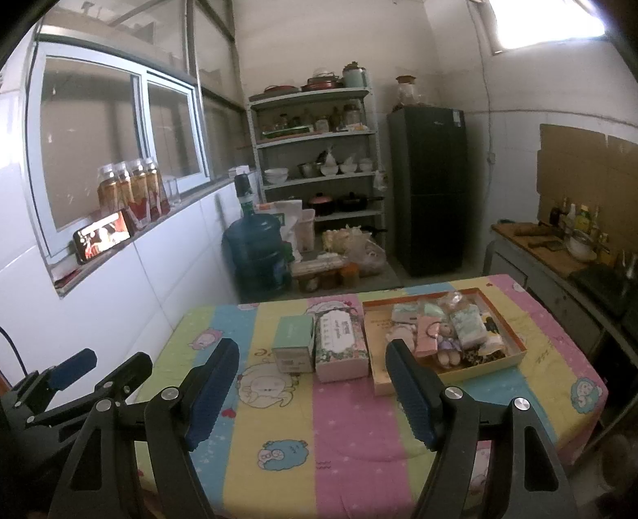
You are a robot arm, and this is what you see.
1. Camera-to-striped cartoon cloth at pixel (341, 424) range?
approximately 0.313 m
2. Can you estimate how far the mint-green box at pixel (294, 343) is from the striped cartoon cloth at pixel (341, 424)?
approximately 0.154 m
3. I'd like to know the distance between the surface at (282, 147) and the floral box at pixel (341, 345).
approximately 2.134 m
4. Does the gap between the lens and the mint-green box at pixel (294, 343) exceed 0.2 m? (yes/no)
yes
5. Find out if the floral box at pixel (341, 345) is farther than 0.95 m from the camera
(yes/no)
no
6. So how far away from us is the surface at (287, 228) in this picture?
approximately 1.471 m
